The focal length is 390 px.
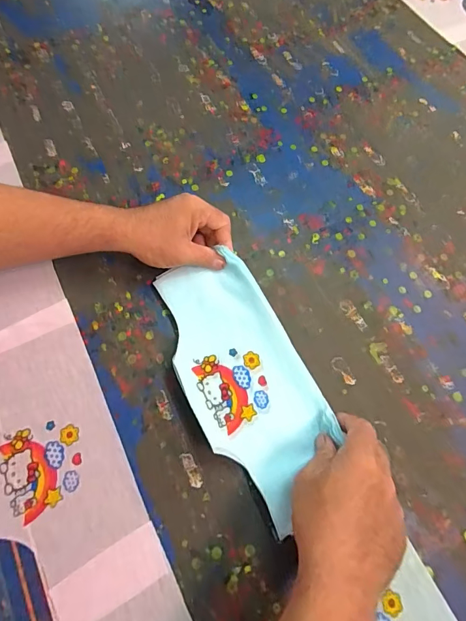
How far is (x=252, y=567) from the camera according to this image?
1.460 ft

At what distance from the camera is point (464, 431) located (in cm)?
50.5

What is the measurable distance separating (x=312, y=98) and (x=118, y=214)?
1.307 ft

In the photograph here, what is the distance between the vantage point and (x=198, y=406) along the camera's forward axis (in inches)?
17.38

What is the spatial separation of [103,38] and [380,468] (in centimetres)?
71.2

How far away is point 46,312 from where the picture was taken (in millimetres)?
458

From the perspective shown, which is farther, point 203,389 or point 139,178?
point 139,178

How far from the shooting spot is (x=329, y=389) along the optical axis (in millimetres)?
495

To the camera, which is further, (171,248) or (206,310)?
(206,310)

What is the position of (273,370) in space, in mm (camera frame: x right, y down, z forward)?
(42, 58, 475)

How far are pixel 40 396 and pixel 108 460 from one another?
10.0cm

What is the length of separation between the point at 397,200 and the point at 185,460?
44.3 cm

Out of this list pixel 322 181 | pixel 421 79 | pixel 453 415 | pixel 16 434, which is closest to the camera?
pixel 16 434

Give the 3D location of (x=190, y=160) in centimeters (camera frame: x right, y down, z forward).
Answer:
(-6.3, -22.4, 53.5)

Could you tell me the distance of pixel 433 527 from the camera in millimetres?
479

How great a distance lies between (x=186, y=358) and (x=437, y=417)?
292 mm

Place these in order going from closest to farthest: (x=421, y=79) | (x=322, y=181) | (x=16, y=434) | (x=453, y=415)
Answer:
(x=16, y=434), (x=453, y=415), (x=322, y=181), (x=421, y=79)

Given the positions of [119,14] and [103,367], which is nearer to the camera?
[103,367]

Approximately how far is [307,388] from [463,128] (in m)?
0.502

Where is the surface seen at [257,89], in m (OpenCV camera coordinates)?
(0.042, -0.370, 0.584)

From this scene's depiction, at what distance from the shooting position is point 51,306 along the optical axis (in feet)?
1.509

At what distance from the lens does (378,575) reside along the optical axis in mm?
364

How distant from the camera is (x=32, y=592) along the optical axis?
1.339 feet
